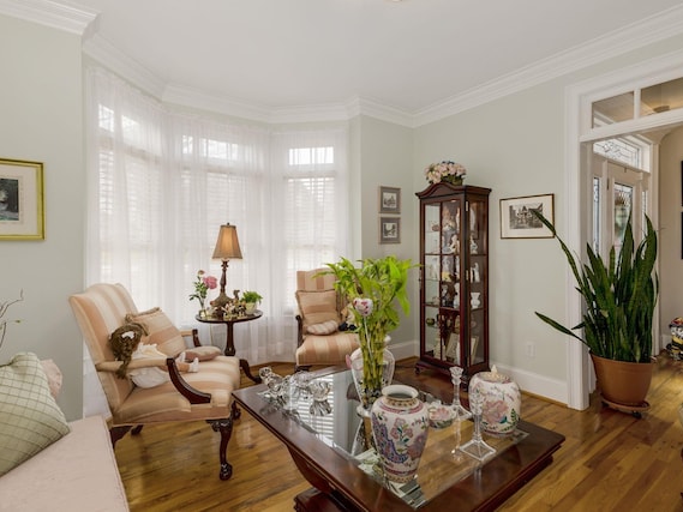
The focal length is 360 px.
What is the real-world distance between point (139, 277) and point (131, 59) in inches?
70.7

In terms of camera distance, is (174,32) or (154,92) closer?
(174,32)

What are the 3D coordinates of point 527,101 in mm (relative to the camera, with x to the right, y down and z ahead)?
(1644, -1366, 3174)

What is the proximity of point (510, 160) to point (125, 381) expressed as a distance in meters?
3.45

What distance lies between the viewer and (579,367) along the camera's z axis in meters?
2.86

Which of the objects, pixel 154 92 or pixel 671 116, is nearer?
pixel 671 116

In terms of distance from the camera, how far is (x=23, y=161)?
2199mm

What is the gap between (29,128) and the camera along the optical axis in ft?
7.29

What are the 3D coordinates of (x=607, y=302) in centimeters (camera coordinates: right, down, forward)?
(193, 34, 259)

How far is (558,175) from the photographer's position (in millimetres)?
2966

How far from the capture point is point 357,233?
12.9 ft

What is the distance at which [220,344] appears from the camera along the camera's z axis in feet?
12.1

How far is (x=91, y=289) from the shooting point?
2270 mm

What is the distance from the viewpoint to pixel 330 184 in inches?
159

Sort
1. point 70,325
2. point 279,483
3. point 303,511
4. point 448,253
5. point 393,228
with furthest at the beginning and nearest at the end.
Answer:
point 393,228 > point 448,253 > point 70,325 > point 279,483 > point 303,511

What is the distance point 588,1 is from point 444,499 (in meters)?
2.87

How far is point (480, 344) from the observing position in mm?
3494

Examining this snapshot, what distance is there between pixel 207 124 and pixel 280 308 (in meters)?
2.04

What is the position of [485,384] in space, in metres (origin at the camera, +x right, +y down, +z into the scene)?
(0.58, 0.52, 1.46)

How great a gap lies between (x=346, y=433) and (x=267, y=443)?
112 cm

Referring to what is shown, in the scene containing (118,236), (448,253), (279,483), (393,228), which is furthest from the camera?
(393,228)

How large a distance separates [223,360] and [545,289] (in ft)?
8.82

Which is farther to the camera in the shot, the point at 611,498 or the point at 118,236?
the point at 118,236
